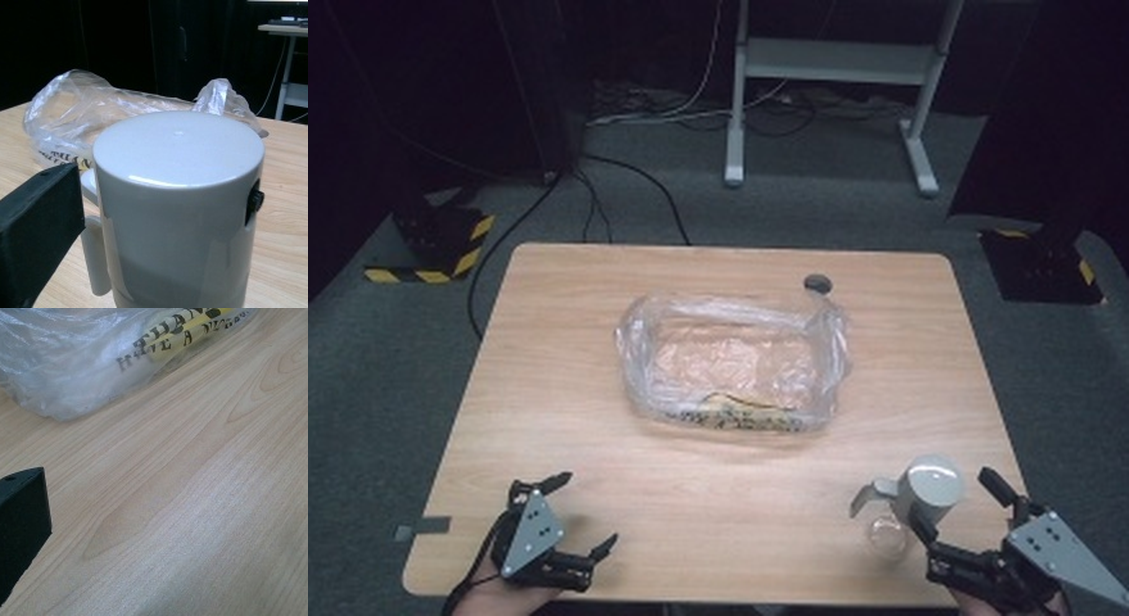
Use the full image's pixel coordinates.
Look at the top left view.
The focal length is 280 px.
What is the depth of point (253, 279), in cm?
25.9
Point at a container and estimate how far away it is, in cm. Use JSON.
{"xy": [180, 206], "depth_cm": 7.3}
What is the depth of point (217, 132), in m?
0.099
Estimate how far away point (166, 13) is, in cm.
149.0
